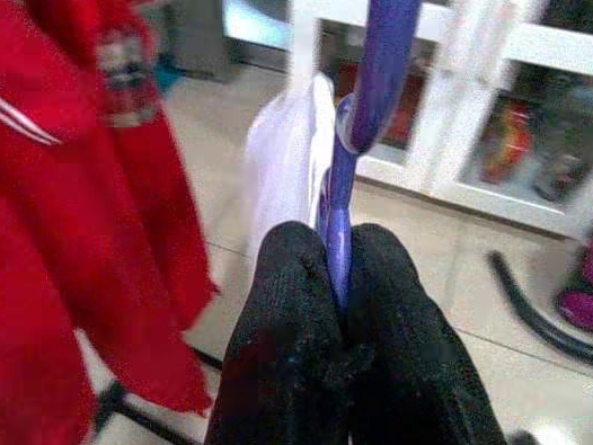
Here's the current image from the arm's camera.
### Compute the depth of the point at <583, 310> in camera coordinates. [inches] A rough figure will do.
35

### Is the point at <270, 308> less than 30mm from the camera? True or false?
False.

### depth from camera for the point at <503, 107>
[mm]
910

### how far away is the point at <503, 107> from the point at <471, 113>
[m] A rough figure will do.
0.09

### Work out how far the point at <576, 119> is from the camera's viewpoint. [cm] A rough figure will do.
86

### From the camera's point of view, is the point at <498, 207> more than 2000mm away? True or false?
False.

